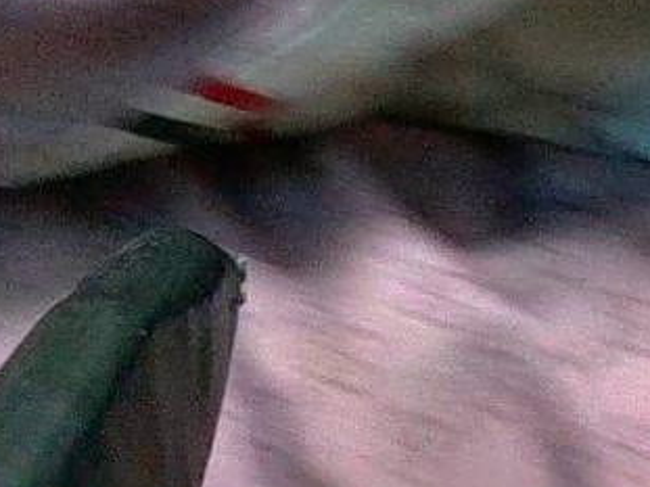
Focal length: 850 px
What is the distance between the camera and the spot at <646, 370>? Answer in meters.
Estimated at 0.120 meters.
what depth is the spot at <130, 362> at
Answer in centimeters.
Roughly 7.1 centimeters from the viewpoint.
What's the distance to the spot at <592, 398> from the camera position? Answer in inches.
Its depth is about 4.8 inches.
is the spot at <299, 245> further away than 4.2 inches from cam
yes
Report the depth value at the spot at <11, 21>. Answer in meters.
I'd estimate 0.127 meters.
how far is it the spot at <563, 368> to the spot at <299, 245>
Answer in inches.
Looks like 1.9 inches.
